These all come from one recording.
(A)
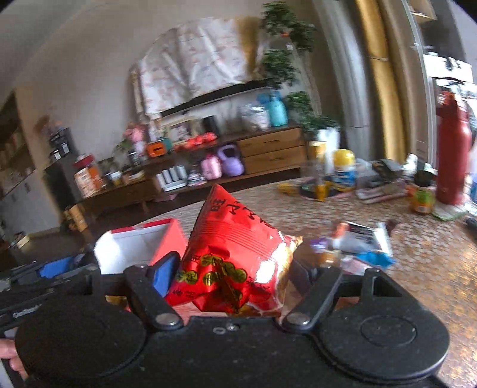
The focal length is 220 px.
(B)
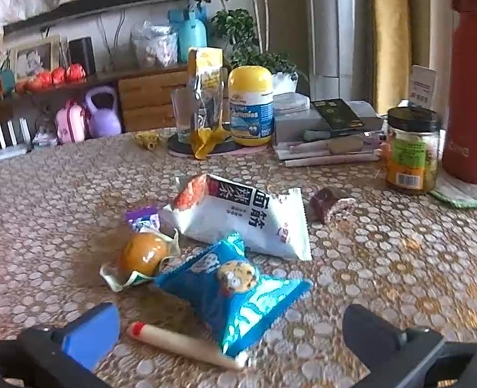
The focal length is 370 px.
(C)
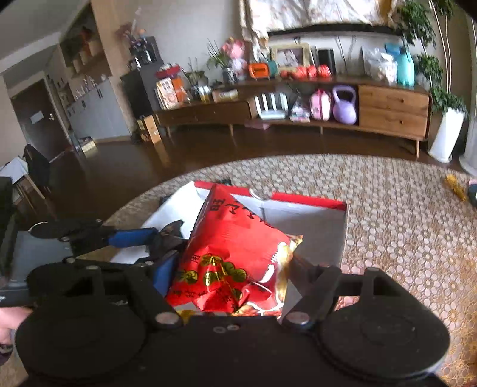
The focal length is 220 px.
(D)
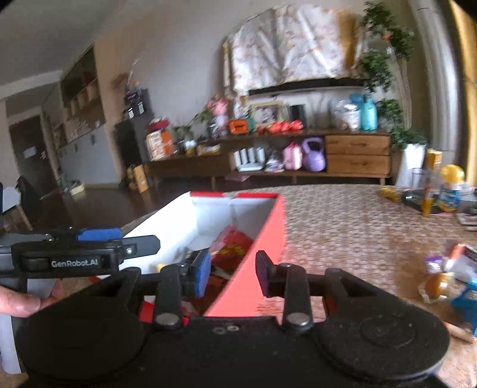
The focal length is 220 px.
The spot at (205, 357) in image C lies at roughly 4.2 cm from the camera.
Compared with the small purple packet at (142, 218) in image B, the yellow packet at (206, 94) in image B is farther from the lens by 17.7 cm.
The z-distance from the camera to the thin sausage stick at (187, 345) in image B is 19.9 cm.
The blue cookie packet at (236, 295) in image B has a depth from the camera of 20.0 cm.
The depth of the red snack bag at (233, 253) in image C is 11.6 cm.
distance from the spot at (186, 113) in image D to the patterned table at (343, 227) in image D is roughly 222.0 cm
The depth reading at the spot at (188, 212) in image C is 30.9 cm.
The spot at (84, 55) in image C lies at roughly 218.4 cm from the camera.
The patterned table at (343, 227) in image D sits 43.9 cm from the camera.
